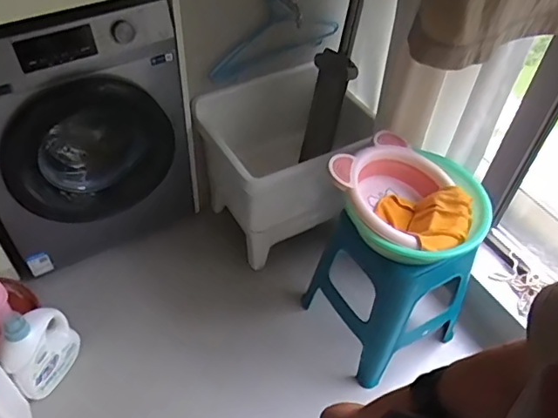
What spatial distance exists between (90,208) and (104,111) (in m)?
0.307

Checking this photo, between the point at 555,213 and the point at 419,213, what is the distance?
725mm

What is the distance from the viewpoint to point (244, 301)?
1686mm

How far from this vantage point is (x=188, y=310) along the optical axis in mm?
1764

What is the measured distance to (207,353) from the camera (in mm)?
1604

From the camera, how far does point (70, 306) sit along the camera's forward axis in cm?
169.5

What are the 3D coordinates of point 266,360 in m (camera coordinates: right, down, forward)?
(-0.040, 0.473, 1.609)

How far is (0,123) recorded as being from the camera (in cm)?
122.9

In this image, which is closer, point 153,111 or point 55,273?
point 153,111

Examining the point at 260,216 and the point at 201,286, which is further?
the point at 201,286

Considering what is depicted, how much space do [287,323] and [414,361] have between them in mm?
411

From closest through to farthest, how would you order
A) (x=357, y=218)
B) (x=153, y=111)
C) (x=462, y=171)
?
(x=357, y=218) → (x=462, y=171) → (x=153, y=111)

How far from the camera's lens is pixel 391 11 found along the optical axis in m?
1.387

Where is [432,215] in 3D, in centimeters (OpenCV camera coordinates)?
(36.6, 1.6, 123.5)

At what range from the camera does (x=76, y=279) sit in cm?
167.9

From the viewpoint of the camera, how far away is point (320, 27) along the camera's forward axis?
1.665 m

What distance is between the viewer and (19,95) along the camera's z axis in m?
1.216

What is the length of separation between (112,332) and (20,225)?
50.2 cm

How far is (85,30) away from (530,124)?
1083 millimetres

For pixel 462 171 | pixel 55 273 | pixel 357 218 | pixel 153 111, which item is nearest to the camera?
pixel 357 218

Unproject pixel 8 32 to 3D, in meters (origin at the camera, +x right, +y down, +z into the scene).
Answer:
(-0.608, -0.397, 1.142)

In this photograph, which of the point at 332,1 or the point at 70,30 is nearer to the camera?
the point at 70,30

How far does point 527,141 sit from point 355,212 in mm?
499
